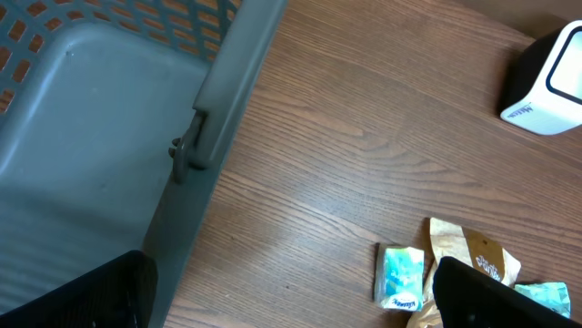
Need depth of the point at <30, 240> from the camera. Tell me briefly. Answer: Seen from the camera, the point at <30, 240> lies at a depth of 31.3 cm.
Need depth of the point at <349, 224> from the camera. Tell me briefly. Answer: Seen from the camera, the point at <349, 224> lies at a depth of 38.5 cm.
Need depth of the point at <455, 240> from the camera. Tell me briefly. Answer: Seen from the camera, the point at <455, 240> lies at a depth of 36.9 cm.
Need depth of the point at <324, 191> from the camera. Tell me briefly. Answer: Seen from the camera, the point at <324, 191> lies at a depth of 38.7 cm.
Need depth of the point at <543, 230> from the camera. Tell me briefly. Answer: Seen from the camera, the point at <543, 230> lies at a depth of 41.7 cm.
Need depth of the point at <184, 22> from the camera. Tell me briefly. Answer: Seen from the camera, the point at <184, 22> lies at a depth of 30.3 cm.
